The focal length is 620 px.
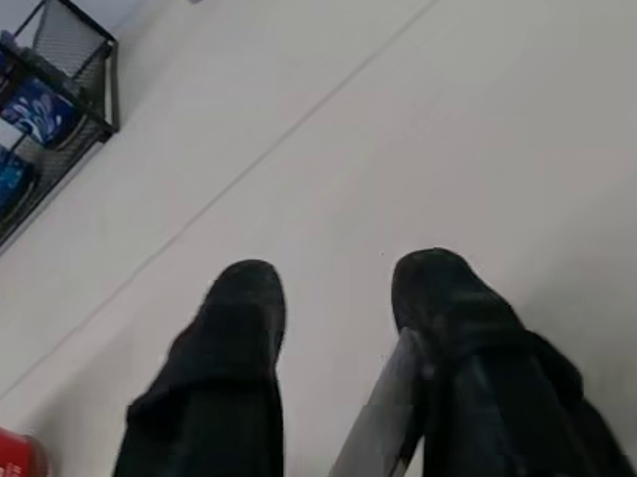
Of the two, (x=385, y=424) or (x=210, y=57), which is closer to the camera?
(x=385, y=424)

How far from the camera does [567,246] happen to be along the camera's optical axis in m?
0.139

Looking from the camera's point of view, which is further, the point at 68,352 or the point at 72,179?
the point at 72,179

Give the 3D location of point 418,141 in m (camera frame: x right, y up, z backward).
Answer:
(0.031, 0.030, -0.194)

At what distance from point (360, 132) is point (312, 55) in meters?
0.073

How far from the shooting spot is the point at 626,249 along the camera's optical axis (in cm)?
13.1

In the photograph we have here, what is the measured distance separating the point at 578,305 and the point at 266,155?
0.150 meters

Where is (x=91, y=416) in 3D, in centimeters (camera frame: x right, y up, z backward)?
(-8.6, -6.8, -22.9)

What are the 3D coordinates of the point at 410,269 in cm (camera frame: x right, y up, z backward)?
(1.4, -0.5, -9.6)

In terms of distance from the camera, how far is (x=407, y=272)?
0.312 ft

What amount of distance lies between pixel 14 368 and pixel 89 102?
212 mm

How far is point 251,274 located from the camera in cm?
9.4

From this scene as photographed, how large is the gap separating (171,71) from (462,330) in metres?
0.356

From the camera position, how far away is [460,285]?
0.282ft

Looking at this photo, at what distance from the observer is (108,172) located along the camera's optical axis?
368 millimetres

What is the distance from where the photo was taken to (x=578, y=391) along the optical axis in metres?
0.074

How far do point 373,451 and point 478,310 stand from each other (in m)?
0.022

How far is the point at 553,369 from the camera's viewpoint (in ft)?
0.244

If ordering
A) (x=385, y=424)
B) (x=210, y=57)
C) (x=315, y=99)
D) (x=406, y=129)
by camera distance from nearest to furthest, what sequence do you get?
(x=385, y=424), (x=406, y=129), (x=315, y=99), (x=210, y=57)

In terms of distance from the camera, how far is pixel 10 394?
0.288 meters

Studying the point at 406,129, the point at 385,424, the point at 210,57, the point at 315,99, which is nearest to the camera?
the point at 385,424

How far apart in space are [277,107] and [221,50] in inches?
4.09

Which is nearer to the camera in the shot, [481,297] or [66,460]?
[481,297]
